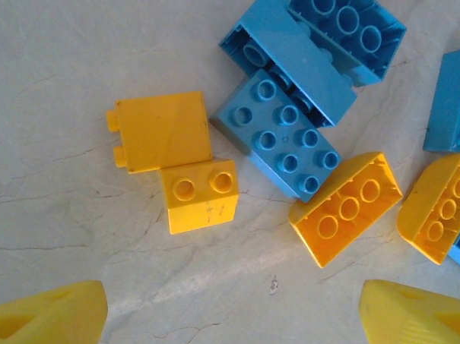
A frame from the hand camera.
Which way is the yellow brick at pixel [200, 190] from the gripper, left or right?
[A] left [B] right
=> A
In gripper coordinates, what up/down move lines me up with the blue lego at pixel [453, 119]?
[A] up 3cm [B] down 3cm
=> A
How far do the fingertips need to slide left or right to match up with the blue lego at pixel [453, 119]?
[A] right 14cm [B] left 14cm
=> A
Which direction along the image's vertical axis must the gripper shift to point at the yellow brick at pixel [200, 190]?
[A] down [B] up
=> B
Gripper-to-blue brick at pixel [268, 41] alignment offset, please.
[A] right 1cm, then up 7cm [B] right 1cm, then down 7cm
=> A
